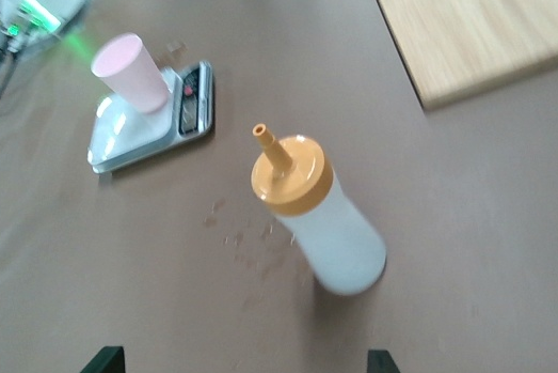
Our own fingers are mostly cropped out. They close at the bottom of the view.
[request] So is the bottle at (293, 179) left of the fingers, or right of them?
[reply] Right, as far as I can tell.
[request] How far is the bottle at (293, 179) from where the picture was taken?
[reply] That's 26.1 cm.
[request] Vertically, in the gripper's view, how far is the bottle at (293, 179) from the jaws' center line?
[reply] Should be 6.6 cm up.
